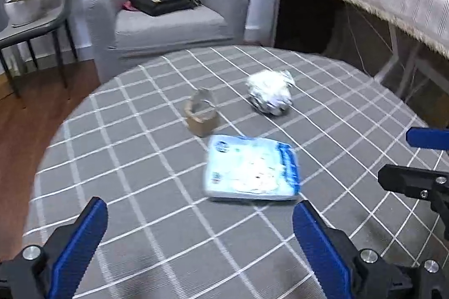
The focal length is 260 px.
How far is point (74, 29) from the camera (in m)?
1.43
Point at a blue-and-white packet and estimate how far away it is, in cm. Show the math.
Position in the image: (252, 168)
Endpoints: (205, 166), (299, 171)
Apparent span = √((299 − 205)² + (171 − 166)²) = 94 px
Actual span ≈ 7.6 cm
Depth = focal length × actual span ÷ apparent span = 260 × 7.6 ÷ 94 = 21.0 cm
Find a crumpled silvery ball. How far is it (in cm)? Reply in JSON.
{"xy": [270, 98], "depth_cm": 25.6}
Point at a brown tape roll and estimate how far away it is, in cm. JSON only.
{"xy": [201, 118], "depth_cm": 24.2}
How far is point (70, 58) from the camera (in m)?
1.55
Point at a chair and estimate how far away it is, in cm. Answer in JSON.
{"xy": [35, 31], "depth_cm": 96.3}
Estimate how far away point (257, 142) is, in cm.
22.1
